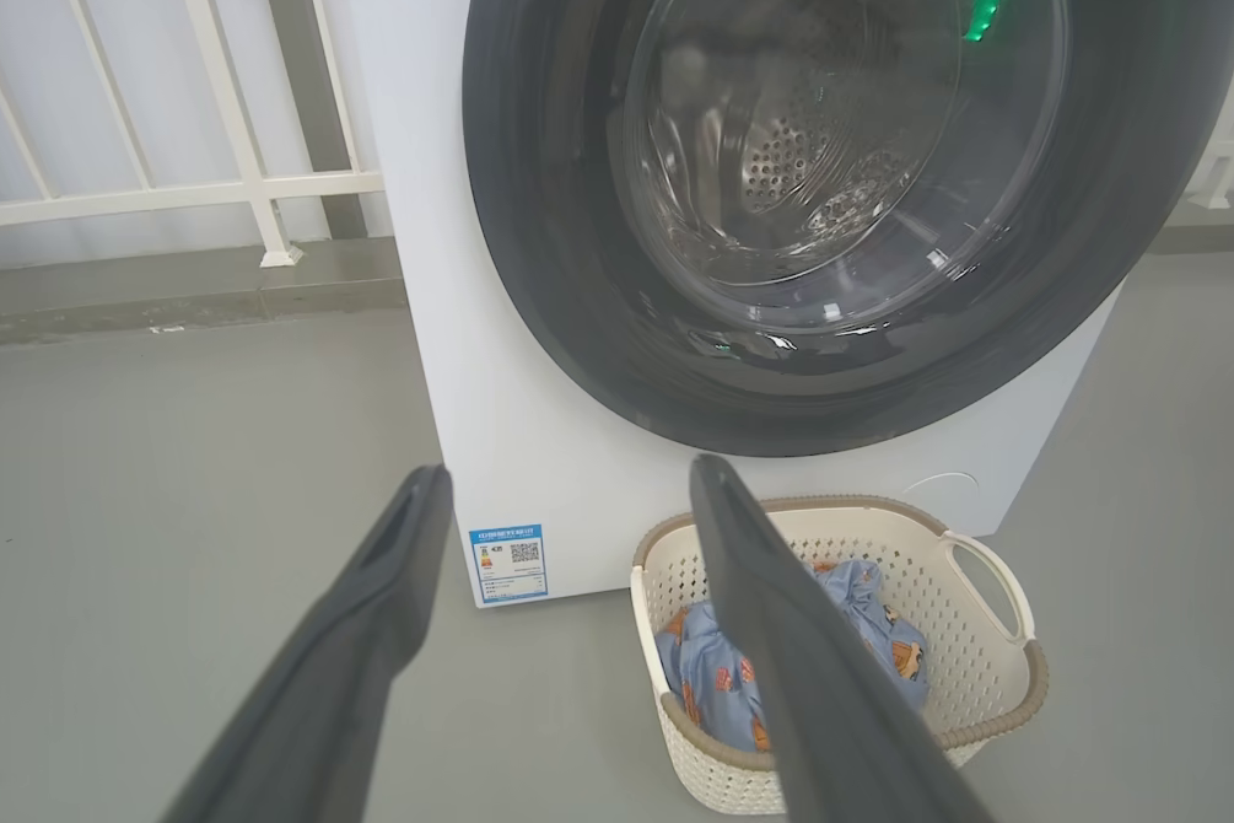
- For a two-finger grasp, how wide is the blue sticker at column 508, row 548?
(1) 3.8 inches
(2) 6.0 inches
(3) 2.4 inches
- 3
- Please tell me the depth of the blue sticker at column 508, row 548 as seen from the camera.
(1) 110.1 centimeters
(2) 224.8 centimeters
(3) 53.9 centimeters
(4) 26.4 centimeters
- 3
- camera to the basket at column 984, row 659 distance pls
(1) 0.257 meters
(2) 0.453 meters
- 2
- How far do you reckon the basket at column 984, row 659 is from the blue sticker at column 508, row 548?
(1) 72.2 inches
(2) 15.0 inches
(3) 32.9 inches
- 2
